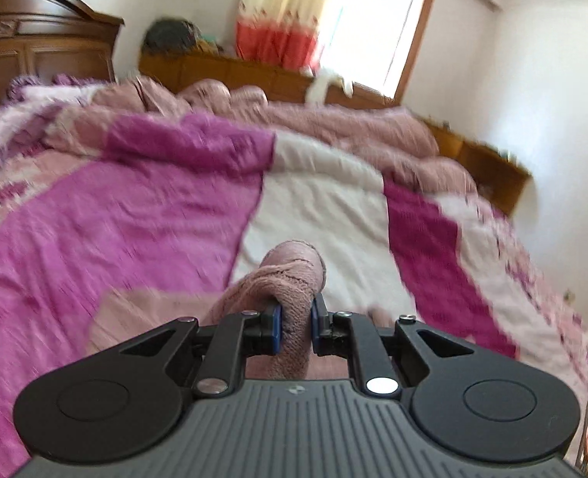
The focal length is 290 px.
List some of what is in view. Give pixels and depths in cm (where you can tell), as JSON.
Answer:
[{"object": "curtained window", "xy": [337, 29]}, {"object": "low wooden cabinet", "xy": [240, 75], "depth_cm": 191.3}, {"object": "wooden headboard", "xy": [48, 56]}, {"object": "rumpled pink blanket", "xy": [337, 122], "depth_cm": 96.1}]

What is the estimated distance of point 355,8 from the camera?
1946 millimetres

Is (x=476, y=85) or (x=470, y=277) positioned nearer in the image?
(x=470, y=277)

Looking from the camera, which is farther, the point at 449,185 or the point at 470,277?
the point at 449,185

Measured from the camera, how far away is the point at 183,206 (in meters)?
0.482

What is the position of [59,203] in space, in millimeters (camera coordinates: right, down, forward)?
(-408, -59, 378)

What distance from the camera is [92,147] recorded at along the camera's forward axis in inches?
20.72

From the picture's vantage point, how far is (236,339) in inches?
3.25

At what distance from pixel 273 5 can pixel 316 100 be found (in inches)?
38.95

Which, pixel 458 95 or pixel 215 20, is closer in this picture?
pixel 215 20

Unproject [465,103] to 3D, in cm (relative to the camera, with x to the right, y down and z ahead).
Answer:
(172.4, -135.6, 230.5)

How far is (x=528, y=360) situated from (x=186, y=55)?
2.494 meters

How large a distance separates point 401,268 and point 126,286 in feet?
1.463

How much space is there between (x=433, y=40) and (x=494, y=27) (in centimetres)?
79.6

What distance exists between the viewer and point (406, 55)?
214.3 centimetres

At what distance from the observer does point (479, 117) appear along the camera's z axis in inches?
84.85

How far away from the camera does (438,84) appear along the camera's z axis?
7.357 ft

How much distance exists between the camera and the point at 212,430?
0.151 feet
